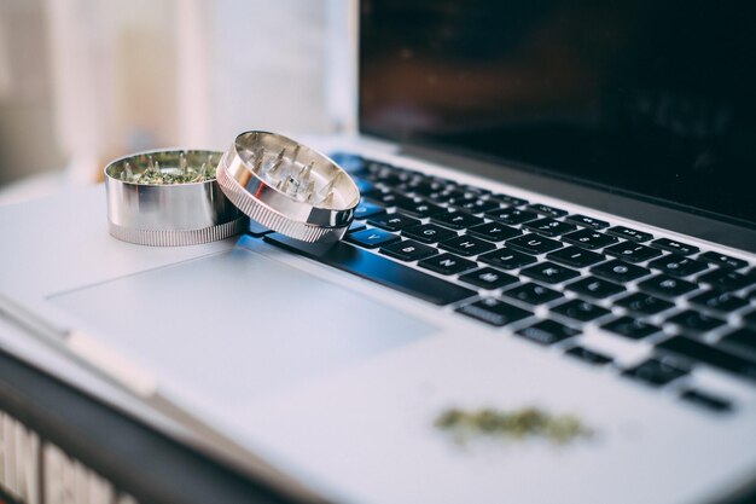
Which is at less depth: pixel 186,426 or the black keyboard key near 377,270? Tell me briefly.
Pretty sure it's pixel 186,426.
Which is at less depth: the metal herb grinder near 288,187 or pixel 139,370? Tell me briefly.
Pretty sure it's pixel 139,370.
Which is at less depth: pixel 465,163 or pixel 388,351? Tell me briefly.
Pretty sure it's pixel 388,351.
